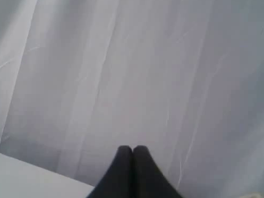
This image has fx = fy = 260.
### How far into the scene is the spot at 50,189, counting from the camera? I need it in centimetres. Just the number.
66.2

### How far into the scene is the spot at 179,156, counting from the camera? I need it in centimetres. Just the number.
75.3

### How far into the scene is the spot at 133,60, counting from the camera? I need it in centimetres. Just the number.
75.7

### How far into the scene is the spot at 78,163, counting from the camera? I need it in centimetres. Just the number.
78.6

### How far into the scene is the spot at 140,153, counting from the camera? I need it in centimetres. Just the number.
10.6

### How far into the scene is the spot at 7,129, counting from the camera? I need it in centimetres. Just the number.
81.4

